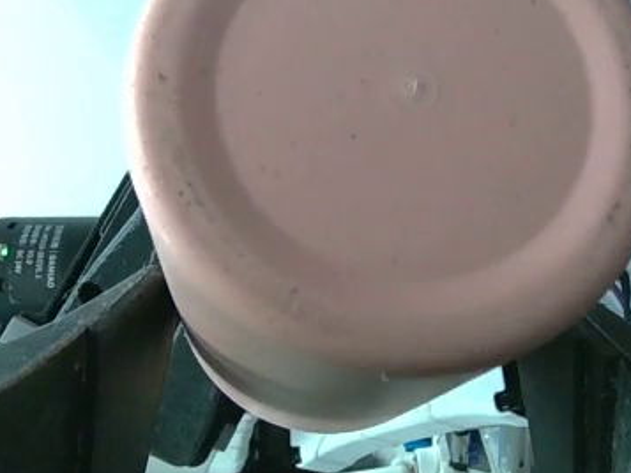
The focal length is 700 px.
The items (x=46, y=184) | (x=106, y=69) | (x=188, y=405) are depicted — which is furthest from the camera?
(x=46, y=184)

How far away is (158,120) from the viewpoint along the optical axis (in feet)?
0.265

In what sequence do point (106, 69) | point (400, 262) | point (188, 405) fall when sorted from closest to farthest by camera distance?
point (400, 262) → point (188, 405) → point (106, 69)

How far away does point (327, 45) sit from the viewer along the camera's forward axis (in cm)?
8.4

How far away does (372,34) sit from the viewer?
85 mm

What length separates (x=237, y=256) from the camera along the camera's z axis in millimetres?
77

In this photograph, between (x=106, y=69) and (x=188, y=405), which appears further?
(x=106, y=69)

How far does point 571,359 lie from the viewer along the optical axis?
11.2 centimetres

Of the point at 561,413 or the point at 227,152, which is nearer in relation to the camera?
the point at 227,152

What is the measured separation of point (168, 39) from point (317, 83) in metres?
0.018

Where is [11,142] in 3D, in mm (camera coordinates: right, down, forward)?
(-306, -96, 733)

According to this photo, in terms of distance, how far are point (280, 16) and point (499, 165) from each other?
3.2cm

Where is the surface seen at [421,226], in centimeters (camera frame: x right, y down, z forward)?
(1.2, -0.1, 7.9)

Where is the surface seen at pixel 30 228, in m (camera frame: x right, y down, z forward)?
(-0.118, -0.004, 0.304)

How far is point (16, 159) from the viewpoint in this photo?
74.1 cm

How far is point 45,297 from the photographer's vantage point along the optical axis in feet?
0.945

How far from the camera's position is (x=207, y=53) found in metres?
0.083

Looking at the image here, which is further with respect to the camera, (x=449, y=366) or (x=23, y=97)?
(x=23, y=97)

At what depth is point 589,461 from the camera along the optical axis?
0.104 m

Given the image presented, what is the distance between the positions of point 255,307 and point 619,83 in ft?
0.170

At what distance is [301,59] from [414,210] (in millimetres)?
23

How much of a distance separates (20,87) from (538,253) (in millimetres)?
721

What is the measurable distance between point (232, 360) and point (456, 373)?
3.4 centimetres
